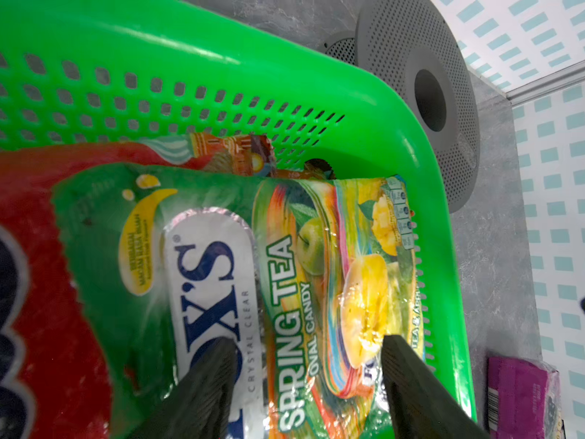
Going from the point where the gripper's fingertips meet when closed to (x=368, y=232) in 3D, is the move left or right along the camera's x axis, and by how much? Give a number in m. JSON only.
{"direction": "right", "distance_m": 0.037}

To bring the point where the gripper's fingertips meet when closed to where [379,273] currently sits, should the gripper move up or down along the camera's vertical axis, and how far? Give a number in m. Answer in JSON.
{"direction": "up", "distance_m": 0.021}

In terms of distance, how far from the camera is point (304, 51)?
0.103 meters

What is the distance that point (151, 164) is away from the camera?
99 mm

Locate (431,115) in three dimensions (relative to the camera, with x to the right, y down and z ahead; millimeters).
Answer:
(140, -98, 236)

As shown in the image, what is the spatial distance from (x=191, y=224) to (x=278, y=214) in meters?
0.036

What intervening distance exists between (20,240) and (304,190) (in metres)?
0.098

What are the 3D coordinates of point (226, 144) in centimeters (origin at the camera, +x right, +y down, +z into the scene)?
(-3.2, -3.5, 12.1)

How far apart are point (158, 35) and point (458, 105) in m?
0.280

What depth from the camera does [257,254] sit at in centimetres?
10.3

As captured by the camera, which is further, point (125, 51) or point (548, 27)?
point (548, 27)

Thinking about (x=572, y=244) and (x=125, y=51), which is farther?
(x=572, y=244)

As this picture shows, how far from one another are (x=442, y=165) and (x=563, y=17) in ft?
1.407

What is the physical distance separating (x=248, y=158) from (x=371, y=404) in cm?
13.4

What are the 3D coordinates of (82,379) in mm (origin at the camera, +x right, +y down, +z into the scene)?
(-64, 46, 79)

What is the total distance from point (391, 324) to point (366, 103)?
115mm

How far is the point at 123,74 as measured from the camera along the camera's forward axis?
81 mm

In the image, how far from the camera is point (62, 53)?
72mm

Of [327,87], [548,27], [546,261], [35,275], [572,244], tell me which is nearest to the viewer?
[35,275]

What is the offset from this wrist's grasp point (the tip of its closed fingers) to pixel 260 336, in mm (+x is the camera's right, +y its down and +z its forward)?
(-18, -5, 4)

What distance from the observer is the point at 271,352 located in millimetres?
102

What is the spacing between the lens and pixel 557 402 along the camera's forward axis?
1.137ft

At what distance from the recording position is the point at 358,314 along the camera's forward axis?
12.4 cm

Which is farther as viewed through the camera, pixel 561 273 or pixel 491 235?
pixel 561 273

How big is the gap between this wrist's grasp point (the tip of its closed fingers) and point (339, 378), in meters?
0.036

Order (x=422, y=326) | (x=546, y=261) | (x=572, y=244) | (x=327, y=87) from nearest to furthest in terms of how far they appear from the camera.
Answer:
(x=327, y=87) < (x=422, y=326) < (x=572, y=244) < (x=546, y=261)

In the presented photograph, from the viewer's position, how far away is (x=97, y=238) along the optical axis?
0.276ft
